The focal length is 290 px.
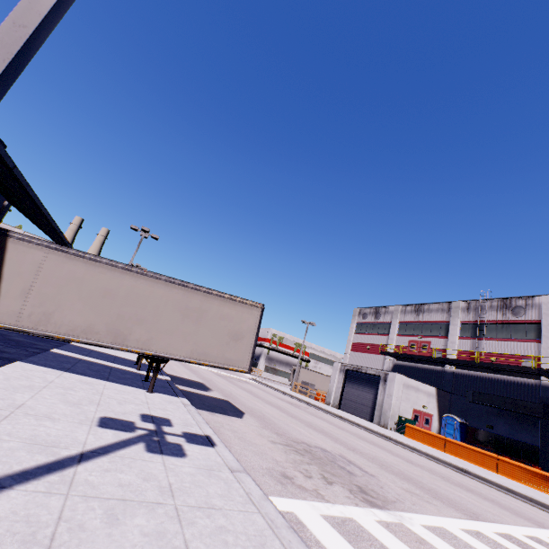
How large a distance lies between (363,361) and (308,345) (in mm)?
31956

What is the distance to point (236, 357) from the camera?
11.2 m

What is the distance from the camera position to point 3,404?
5007 millimetres

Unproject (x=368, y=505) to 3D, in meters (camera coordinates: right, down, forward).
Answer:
(2.15, 5.27, 6.49)

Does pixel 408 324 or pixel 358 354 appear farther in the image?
pixel 358 354

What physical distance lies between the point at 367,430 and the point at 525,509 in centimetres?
1059

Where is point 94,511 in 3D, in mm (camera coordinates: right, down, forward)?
(-1935, 2558, 3011)

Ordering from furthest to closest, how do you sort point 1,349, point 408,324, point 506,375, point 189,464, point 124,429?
point 408,324 > point 506,375 > point 1,349 > point 124,429 > point 189,464

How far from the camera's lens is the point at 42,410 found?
532 cm

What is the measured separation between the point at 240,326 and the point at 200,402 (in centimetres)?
414

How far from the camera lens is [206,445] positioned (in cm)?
625

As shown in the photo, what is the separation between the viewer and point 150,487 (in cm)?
383

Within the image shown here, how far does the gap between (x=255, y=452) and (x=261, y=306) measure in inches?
216

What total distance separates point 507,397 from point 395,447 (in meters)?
14.1

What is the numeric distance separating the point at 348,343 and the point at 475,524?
3825 centimetres

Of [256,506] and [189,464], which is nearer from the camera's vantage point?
[256,506]

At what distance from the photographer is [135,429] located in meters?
5.86

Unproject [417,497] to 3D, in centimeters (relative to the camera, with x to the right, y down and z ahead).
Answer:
(416, 651, 833)

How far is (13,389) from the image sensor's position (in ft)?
19.4

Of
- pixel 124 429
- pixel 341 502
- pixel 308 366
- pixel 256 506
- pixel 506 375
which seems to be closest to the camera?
pixel 256 506

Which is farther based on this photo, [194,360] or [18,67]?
[194,360]

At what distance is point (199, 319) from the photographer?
1075cm

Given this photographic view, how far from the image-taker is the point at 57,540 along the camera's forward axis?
2489 millimetres
